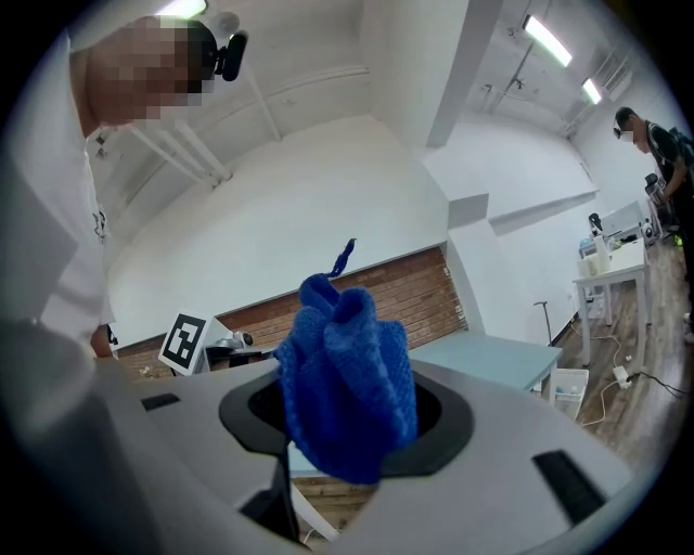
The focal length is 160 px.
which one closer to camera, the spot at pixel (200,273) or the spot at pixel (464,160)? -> the spot at pixel (464,160)
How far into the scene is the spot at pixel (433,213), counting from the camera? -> roughly 111.4 cm
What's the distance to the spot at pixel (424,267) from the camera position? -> roughly 118.6 cm
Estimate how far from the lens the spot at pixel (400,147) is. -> roughly 126.8 cm
